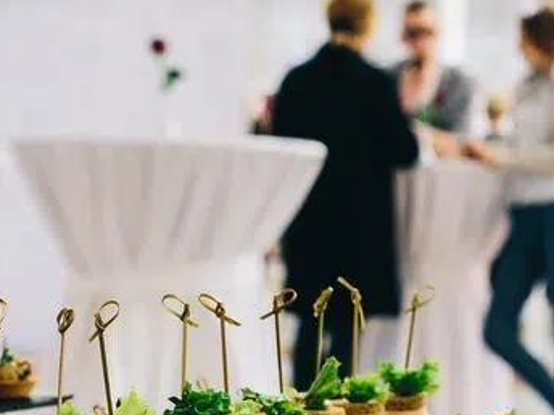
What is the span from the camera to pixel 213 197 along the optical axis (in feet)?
10.7

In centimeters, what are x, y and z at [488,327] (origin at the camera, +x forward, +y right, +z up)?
(415, 65, -37)

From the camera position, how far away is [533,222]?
4.07 meters

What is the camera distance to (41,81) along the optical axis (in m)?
6.30

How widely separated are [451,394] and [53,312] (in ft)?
8.05

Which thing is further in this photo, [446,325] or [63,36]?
[63,36]

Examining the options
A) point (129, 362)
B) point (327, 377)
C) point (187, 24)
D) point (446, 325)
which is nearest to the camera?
point (327, 377)

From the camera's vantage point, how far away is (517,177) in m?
4.06

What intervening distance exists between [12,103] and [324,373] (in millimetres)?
4173

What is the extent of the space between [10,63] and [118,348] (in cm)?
341

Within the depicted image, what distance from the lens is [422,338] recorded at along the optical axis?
13.4ft

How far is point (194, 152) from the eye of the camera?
3209 mm

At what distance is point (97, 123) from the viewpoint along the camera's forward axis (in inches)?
241

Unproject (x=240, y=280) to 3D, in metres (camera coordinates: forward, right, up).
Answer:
(3.49, -0.09, -0.19)

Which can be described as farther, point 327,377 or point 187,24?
point 187,24

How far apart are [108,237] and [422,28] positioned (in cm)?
147

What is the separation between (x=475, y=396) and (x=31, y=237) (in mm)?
2861

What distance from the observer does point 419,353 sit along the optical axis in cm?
409

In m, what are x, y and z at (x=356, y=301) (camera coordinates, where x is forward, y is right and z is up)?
(2.40, 0.14, -0.17)

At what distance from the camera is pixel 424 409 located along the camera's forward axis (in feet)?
8.58

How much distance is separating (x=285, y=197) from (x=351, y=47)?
0.58 meters

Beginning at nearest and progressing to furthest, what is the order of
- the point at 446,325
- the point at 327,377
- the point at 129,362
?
the point at 327,377 → the point at 129,362 → the point at 446,325
